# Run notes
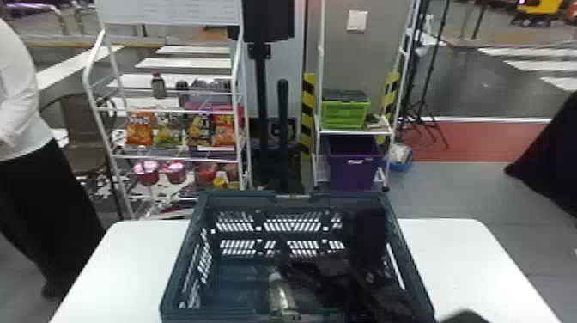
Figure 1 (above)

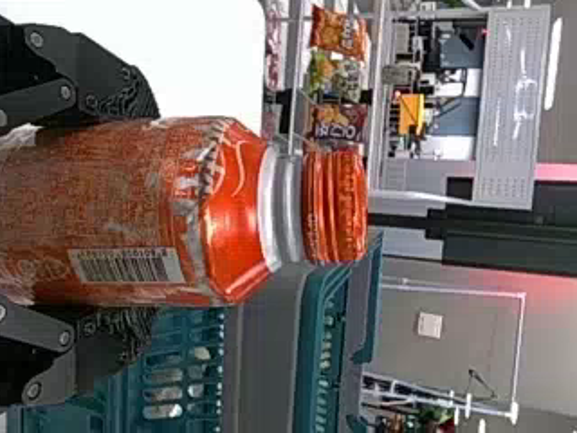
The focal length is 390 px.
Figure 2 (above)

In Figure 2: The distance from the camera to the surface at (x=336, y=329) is 51.8 centimeters.
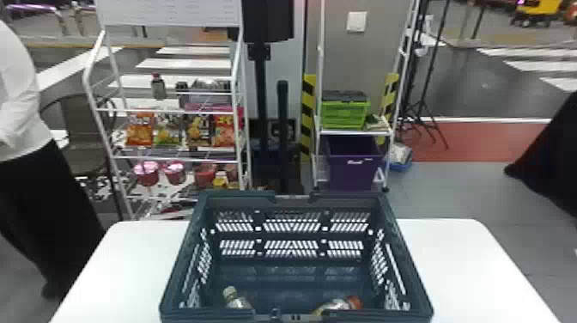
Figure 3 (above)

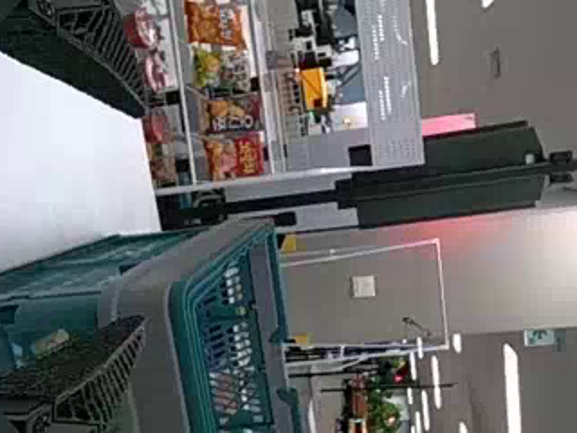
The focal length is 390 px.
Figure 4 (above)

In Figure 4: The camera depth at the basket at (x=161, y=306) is 25.6 centimeters.
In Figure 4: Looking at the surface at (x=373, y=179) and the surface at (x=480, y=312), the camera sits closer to the surface at (x=373, y=179).
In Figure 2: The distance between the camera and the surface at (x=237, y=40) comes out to 61.0 centimeters.
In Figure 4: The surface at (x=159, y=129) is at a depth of 156.9 centimeters.
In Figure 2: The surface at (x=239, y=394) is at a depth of 23.7 centimeters.
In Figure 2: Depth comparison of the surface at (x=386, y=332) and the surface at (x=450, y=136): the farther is the surface at (x=450, y=136).
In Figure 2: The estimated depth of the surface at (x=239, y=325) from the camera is 23.2 centimeters.
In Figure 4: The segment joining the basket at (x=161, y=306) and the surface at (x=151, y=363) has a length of 4.0 centimeters.
